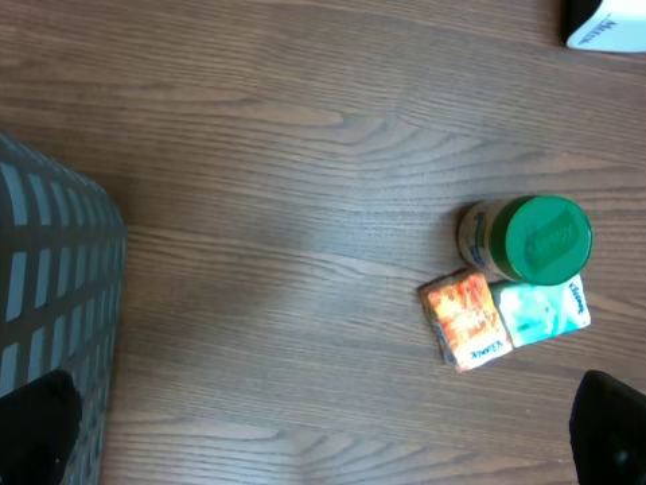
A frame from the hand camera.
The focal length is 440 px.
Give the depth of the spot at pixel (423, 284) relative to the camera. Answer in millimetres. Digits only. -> 397
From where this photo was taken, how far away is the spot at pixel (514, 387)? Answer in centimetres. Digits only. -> 41.2
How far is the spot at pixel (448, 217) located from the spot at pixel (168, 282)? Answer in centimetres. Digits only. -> 25.3
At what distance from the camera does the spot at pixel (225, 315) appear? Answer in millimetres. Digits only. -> 380
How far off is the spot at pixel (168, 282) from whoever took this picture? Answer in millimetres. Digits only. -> 373
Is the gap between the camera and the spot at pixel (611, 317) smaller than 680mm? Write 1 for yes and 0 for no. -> 1
